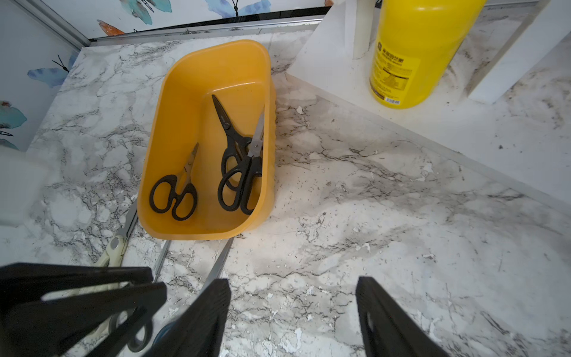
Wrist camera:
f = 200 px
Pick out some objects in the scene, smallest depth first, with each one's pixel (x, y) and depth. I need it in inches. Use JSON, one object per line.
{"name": "yellow plastic bottle", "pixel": [417, 40], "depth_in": 6.3}
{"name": "black-handled scissors", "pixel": [250, 167], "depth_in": 10.1}
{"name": "black-handled scissors", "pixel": [172, 179], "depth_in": 10.5}
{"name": "black-handled scissors", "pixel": [237, 145], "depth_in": 11.2}
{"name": "white-handled scissors", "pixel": [112, 256], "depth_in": 11.3}
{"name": "orange plastic bin", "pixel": [238, 73], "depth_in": 11.8}

